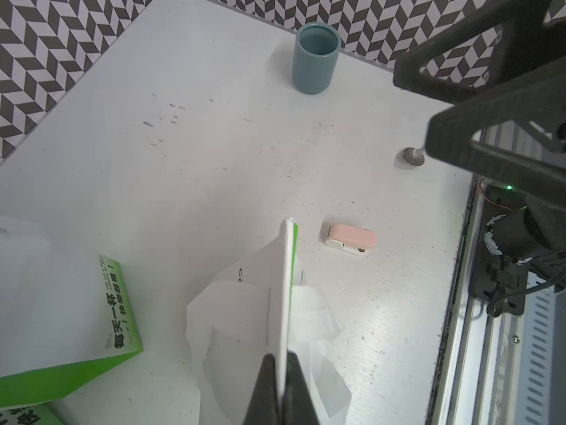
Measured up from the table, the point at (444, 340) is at 0 mm.
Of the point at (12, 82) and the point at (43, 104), the point at (43, 104) is lower.
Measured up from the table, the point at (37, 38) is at 69 mm.
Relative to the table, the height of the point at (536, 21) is 270 mm.
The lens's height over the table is 356 mm.
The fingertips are 250 mm off the table.
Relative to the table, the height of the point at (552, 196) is 277 mm.
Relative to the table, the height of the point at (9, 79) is 55 mm.
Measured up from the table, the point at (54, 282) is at 131 mm.
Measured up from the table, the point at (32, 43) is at 68 mm.
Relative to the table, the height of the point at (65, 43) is 41 mm.
